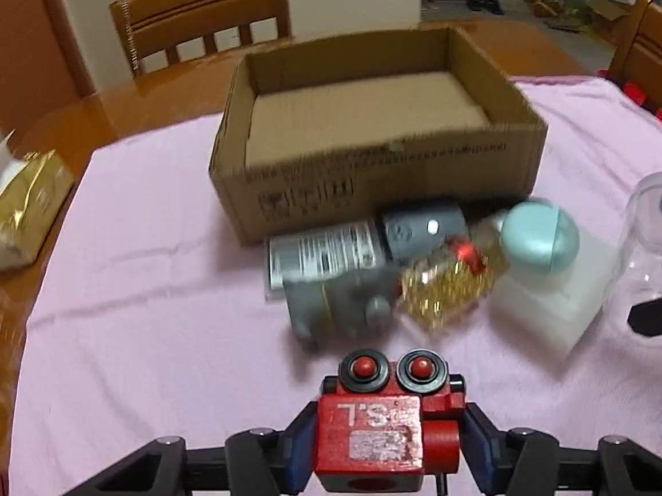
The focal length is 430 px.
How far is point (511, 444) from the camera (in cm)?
10.6
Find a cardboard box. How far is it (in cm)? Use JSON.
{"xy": [339, 129], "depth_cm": 38.7}
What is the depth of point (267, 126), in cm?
39.5
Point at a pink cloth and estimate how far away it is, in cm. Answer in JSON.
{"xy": [155, 332], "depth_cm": 28.0}
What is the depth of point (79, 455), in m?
0.225
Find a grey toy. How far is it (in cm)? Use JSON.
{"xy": [355, 302], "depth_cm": 24.1}
